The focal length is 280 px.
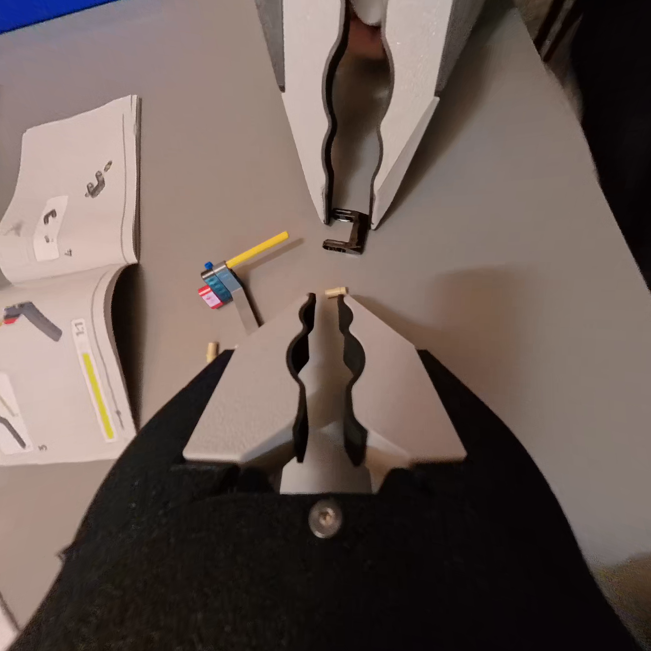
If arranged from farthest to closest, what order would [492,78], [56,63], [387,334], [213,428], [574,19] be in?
[56,63]
[574,19]
[492,78]
[387,334]
[213,428]

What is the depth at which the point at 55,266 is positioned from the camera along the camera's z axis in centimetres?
20.0

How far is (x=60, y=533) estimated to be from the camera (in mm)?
172

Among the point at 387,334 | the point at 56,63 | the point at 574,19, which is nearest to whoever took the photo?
the point at 387,334

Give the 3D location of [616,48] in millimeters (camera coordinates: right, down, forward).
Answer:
(170, -162, 163)

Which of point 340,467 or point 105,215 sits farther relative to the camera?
point 105,215

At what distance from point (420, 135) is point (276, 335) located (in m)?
0.118

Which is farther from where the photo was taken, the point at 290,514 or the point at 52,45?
the point at 52,45

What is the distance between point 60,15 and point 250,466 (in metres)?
0.423

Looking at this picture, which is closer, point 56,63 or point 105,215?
point 105,215

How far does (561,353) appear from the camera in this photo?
141mm

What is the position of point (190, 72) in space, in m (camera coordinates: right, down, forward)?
(-0.103, -0.193, 0.216)

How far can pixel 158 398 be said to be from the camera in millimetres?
176

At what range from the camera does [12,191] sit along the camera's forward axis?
22.8cm

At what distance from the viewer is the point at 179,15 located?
0.228 meters

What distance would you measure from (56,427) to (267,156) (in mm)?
221

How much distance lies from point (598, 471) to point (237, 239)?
0.760ft

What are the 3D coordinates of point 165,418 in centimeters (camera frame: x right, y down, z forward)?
(-4.2, 2.4, 7.3)

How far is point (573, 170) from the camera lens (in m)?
0.155

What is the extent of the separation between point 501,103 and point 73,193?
30.2 cm

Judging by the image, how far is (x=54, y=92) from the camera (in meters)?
0.238

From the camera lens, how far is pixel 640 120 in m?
0.151

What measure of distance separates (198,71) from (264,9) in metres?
0.133
